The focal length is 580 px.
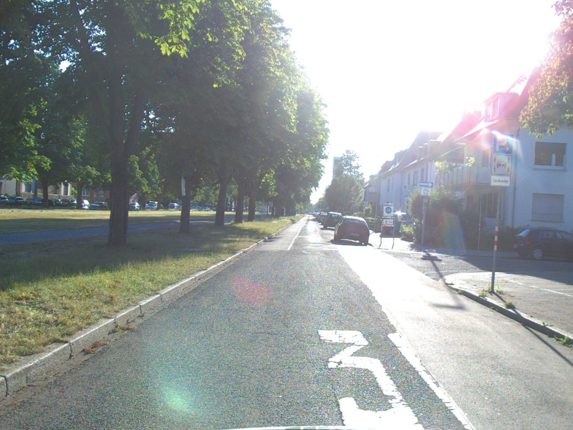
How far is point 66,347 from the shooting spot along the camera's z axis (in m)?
6.15

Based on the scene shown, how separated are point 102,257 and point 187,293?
4623 mm

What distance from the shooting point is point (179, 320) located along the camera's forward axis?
843 cm

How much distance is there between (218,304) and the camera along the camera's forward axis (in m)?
9.94

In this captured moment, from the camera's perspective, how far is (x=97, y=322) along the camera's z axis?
23.9 feet

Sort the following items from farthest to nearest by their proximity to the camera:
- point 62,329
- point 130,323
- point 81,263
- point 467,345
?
point 81,263 → point 130,323 → point 467,345 → point 62,329

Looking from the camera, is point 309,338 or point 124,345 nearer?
point 124,345

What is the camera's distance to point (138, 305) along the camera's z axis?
28.9 feet

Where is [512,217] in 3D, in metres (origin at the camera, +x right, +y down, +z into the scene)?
(12.70, 0.15, 32.19)

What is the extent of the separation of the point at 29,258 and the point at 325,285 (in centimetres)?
683

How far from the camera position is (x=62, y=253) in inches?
595

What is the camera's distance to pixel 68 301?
8.25 meters

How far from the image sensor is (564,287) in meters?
14.0

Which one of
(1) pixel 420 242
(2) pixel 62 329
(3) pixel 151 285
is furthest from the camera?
(1) pixel 420 242

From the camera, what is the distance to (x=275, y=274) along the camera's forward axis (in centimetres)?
1465

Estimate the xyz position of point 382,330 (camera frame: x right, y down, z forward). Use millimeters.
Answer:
(1345, 1535, 8058)

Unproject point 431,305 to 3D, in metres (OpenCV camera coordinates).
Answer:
(2.69, 1.58, 10.64)

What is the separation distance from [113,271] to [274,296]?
3493 mm

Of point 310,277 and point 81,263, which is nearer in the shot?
point 81,263

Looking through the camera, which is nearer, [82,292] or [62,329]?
[62,329]

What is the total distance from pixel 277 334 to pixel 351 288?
484 cm

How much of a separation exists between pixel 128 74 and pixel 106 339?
1050cm

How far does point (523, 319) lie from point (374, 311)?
8.26 ft
